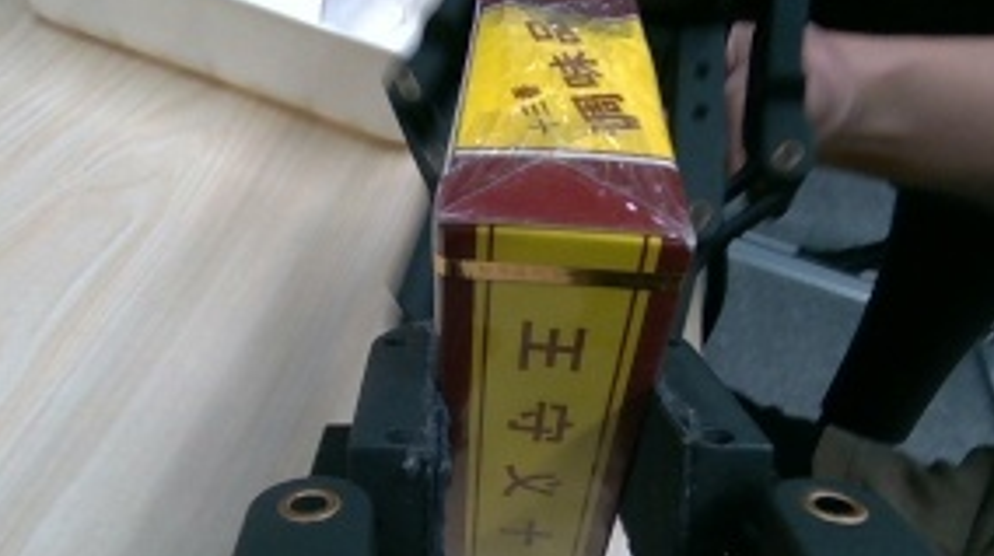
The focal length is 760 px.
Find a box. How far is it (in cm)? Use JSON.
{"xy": [565, 239], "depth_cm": 7.1}
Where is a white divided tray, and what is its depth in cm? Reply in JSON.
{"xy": [183, 5], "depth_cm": 33.1}
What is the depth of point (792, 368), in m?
1.33
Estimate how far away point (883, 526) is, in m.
0.07
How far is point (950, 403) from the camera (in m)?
1.34
